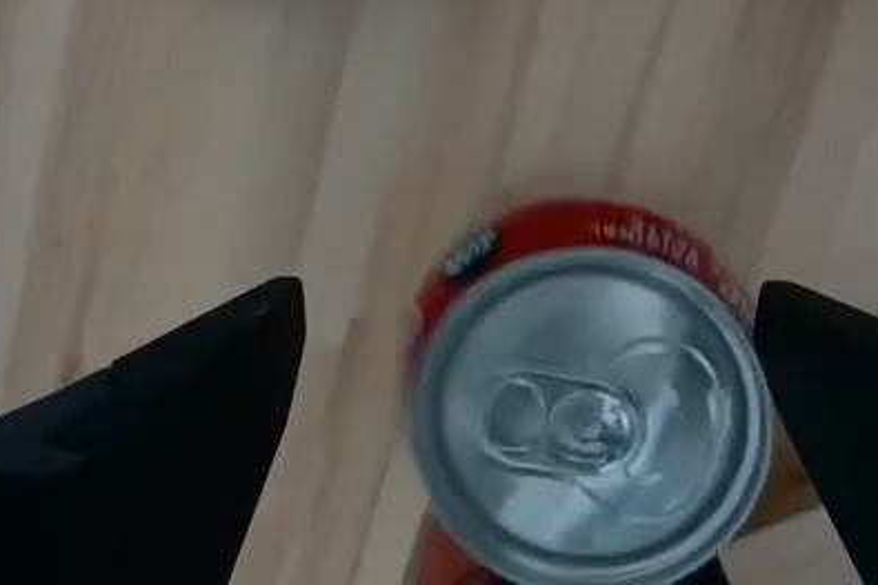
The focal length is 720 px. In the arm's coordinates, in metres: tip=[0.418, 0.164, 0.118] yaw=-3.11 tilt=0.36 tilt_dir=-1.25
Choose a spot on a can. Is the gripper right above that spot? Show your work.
Can: pixel (592, 414)
Where the gripper would land: (537, 317)
Error right in the image ≈ 0.008 m
Error up in the image ≈ -0.013 m
Image right, in the arm's axes = (cos(yaw), sin(yaw)) = (cos(-3.11), sin(-3.11)) = (-1.000, -0.032)
Image up, in the arm's axes = (-sin(yaw), cos(yaw)) = (0.032, -1.000)
Move = error right × image right + error up × image up = 0.008 × (-1.000, -0.032) + (-0.013) × (0.032, -1.000) = (-0.008, 0.013) m
New position = tip + move = (0.418, 0.164) + (-0.008, 0.013) = (0.410, 0.177) m
Distance to move = √((-0.008)² + 0.013²) = 0.015 m
Lined up (within 0.02 m)? 0.015 < 0.02, so yes
